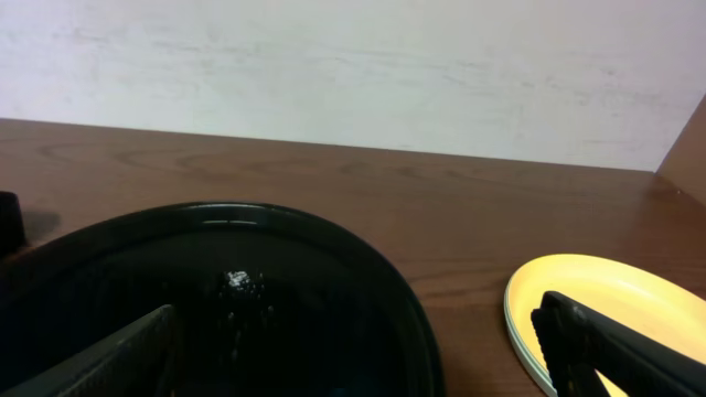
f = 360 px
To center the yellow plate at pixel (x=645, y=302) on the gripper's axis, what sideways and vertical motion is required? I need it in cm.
right by 27.9 centimetres, then down by 15.9 centimetres
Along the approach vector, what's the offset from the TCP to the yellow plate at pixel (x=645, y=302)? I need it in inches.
7.6 inches
